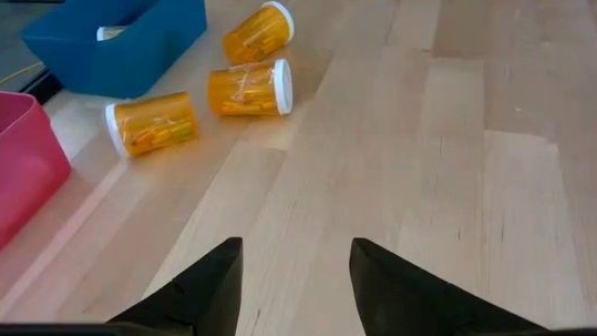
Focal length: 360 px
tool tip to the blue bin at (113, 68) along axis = 27.6 cm.
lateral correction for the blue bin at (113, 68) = Left.
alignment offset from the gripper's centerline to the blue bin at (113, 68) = Left 15.8 cm, up 5.7 cm.
